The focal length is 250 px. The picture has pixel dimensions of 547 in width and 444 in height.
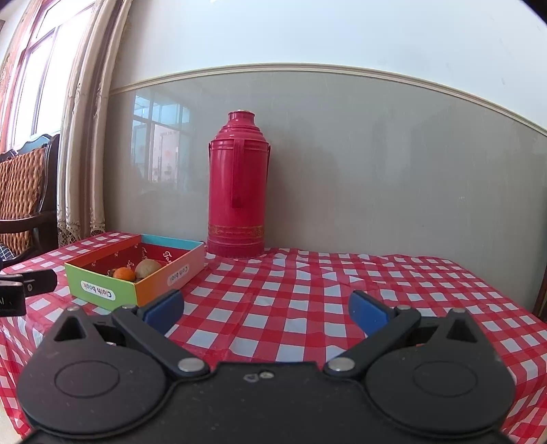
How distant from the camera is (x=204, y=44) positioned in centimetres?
66.6

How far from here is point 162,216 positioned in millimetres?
783

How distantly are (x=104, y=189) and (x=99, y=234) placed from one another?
17.4cm

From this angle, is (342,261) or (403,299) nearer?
(403,299)

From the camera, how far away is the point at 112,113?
754 millimetres

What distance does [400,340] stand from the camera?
6.7cm

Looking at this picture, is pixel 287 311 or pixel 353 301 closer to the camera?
pixel 353 301

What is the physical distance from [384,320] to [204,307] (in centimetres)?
31.7

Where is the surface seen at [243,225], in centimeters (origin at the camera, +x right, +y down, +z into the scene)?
(-5.8, -1.4, 59.2)

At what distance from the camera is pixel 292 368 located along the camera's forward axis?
56 millimetres

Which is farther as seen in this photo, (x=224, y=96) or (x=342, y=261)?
(x=224, y=96)

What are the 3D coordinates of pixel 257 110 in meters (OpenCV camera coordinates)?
(-0.031, -0.349, 0.676)

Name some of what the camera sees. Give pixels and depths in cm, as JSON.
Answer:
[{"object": "box", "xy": [102, 289], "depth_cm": 29.7}, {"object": "table", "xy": [342, 283], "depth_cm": 46.4}]

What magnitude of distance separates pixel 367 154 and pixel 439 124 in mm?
271

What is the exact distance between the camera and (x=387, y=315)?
0.09 metres

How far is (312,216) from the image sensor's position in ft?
2.31

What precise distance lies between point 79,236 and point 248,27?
2.996 ft

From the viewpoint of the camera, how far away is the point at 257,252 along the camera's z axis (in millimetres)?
627
